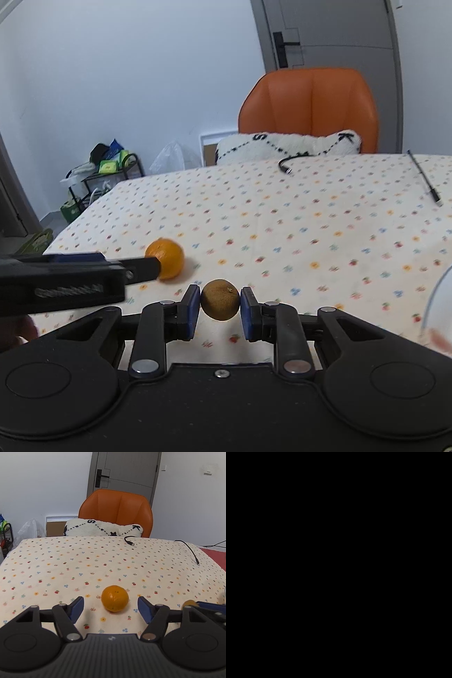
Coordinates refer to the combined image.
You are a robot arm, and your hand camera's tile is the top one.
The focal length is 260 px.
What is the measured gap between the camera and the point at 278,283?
0.697 ft

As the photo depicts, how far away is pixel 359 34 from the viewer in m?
1.078

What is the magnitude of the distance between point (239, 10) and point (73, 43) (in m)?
1.227

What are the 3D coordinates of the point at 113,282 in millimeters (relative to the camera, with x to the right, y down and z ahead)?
(-55, 27, 117)

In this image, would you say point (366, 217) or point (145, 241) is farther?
point (145, 241)

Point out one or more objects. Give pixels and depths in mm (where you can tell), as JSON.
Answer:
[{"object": "plate", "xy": [450, 278]}, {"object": "brown fruit", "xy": [220, 299], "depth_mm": 123}]

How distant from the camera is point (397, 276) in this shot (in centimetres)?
18.4

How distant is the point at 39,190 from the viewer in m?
2.156

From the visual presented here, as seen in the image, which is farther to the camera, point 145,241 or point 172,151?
point 172,151

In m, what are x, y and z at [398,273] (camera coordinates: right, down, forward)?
(0.150, 0.041, 0.187)

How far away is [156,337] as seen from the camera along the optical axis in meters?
0.069

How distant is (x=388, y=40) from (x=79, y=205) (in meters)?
2.573

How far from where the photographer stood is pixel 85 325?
0.074m

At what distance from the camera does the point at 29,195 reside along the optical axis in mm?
2139

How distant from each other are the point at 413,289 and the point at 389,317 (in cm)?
3.8

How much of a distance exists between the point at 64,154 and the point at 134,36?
1173 mm

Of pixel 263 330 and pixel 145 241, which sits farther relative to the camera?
pixel 145 241

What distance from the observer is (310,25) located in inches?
44.07
